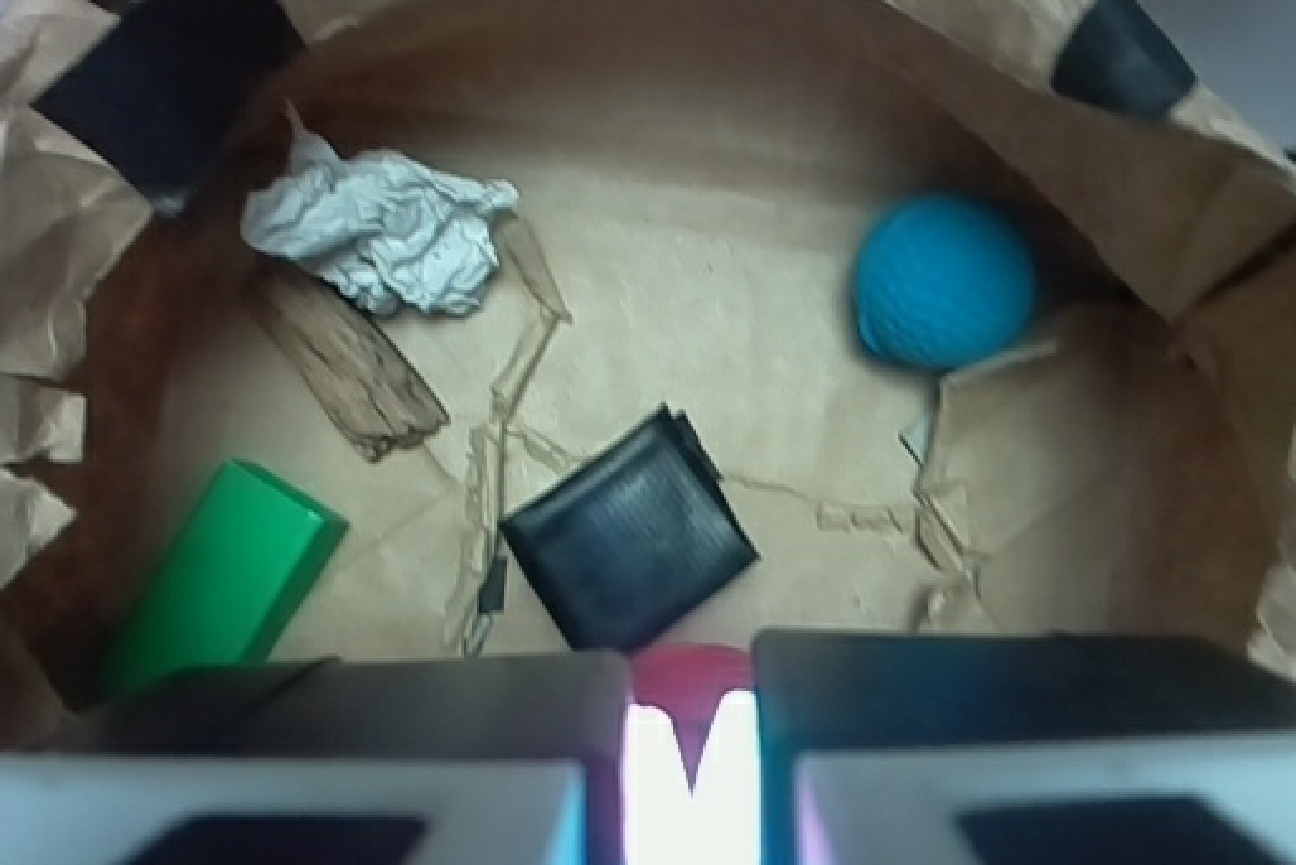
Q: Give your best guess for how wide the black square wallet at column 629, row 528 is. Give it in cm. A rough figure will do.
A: around 5 centimeters
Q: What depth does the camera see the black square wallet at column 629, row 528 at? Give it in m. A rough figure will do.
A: around 0.18 meters
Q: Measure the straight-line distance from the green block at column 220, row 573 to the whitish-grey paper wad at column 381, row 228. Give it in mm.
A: around 86 millimeters
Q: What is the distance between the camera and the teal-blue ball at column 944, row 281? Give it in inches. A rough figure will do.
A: around 7 inches
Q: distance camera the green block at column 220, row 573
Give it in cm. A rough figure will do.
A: around 18 centimeters
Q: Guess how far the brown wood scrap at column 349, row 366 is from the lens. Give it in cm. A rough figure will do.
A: around 19 centimeters
